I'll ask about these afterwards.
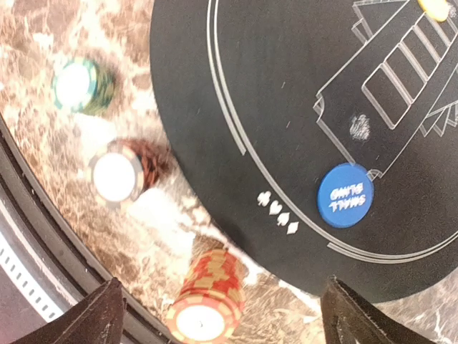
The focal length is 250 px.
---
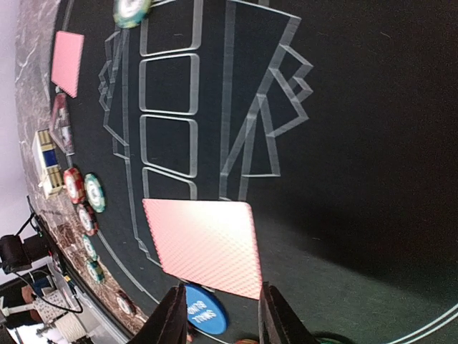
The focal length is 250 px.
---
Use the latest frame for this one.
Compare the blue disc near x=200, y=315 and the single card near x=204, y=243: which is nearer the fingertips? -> the single card
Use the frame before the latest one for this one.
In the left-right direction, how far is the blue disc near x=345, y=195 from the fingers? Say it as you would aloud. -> nine centimetres to the right
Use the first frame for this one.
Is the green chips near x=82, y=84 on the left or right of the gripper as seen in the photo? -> left
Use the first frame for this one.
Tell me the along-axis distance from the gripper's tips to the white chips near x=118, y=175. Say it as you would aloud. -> six centimetres
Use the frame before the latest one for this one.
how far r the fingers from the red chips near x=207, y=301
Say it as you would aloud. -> three centimetres
